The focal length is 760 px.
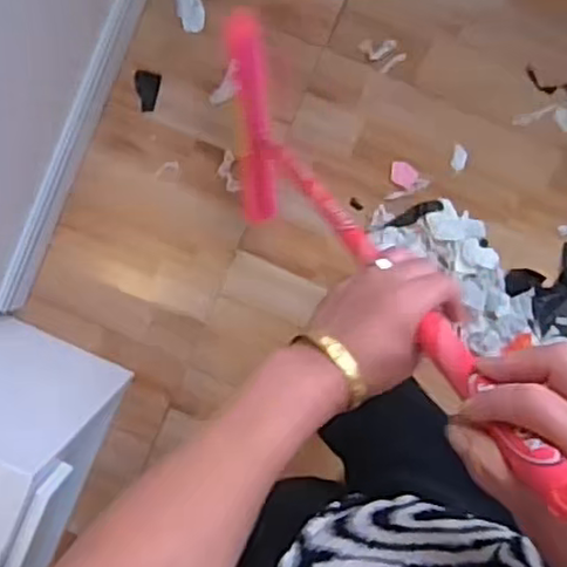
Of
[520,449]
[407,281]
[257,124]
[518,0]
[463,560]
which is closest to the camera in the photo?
[520,449]

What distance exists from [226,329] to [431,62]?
55.1cm

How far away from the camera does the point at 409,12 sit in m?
1.222

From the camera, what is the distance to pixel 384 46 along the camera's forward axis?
120.1 centimetres

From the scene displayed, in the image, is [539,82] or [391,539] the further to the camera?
[539,82]

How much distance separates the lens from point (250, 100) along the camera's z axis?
42.18 inches

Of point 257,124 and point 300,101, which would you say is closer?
point 257,124

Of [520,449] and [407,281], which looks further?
[407,281]

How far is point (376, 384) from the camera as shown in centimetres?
48.6

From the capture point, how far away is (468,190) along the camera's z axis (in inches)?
49.82

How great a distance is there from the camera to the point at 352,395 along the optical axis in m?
0.482

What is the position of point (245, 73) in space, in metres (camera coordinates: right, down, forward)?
(-0.055, -0.301, 1.067)

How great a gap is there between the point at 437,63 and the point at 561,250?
36.0 centimetres

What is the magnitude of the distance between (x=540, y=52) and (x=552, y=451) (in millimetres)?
988

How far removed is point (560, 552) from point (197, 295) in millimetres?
935

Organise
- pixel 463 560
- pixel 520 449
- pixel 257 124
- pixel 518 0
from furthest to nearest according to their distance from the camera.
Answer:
pixel 518 0, pixel 257 124, pixel 463 560, pixel 520 449

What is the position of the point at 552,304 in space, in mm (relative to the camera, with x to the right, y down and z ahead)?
(434, 32, 1253)

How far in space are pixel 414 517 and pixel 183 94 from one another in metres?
0.906

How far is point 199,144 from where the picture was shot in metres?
1.241

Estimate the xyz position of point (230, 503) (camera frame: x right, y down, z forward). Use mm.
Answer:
(-30, 121, 422)

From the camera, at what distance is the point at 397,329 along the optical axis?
48.9 cm

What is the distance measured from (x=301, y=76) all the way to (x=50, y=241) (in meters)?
0.498

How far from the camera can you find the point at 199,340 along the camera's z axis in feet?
4.165
